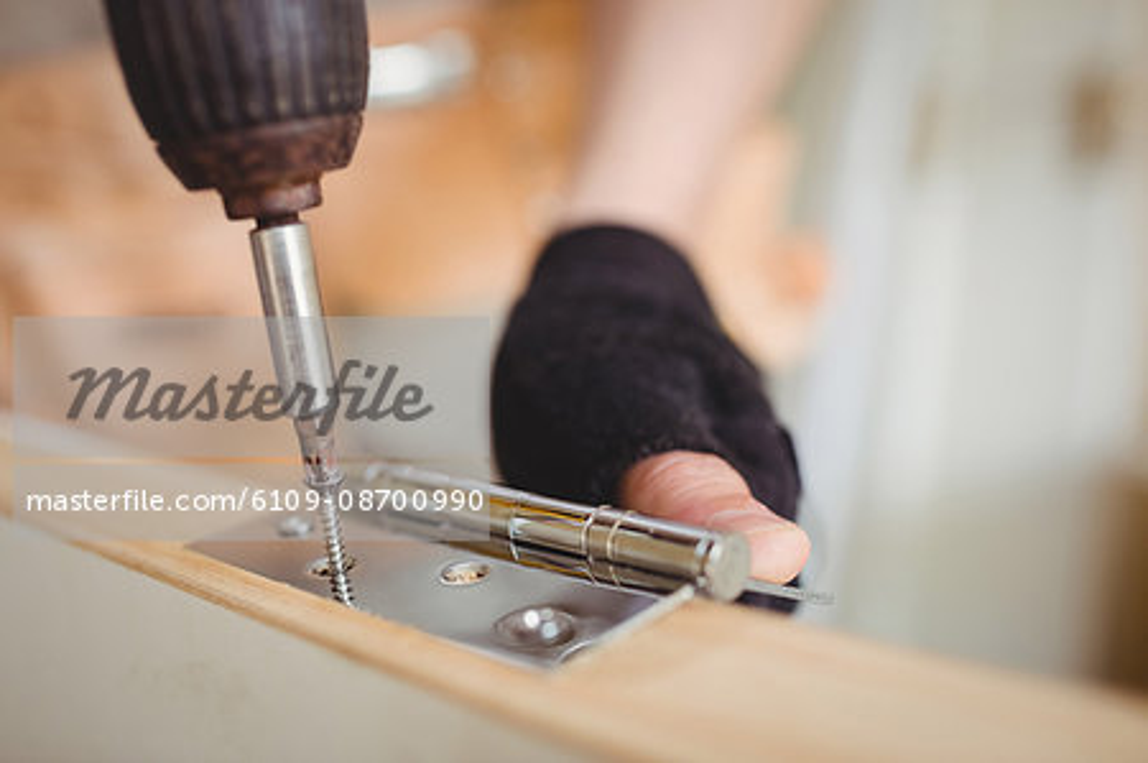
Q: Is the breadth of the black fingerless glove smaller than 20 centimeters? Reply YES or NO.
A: YES
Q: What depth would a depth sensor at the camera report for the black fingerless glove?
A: 34.2 centimeters
